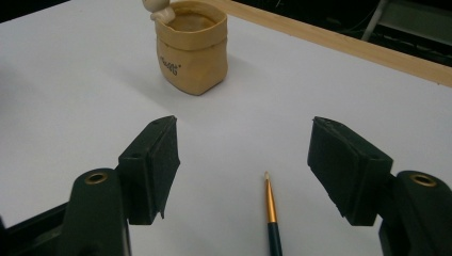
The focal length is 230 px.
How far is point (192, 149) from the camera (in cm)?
21.8
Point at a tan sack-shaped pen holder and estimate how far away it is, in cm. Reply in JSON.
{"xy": [192, 38], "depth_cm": 21.4}
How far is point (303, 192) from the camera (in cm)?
19.0
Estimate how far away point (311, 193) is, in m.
0.189
